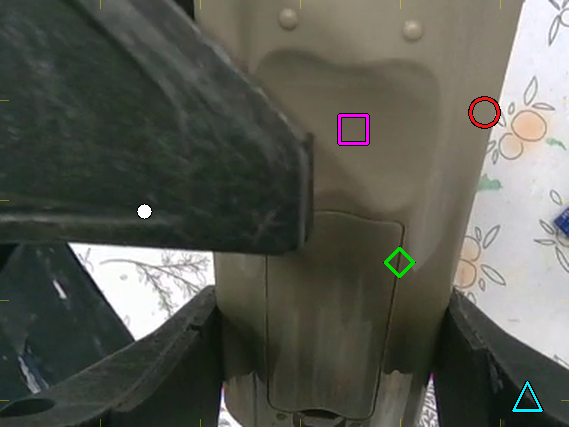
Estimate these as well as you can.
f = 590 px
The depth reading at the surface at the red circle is 9 centimeters.
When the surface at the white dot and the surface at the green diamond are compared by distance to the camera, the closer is the surface at the white dot.
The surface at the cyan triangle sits 8 centimeters from the camera.
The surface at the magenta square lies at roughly 9 centimeters from the camera.
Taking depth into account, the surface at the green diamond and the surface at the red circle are 3 centimeters apart.
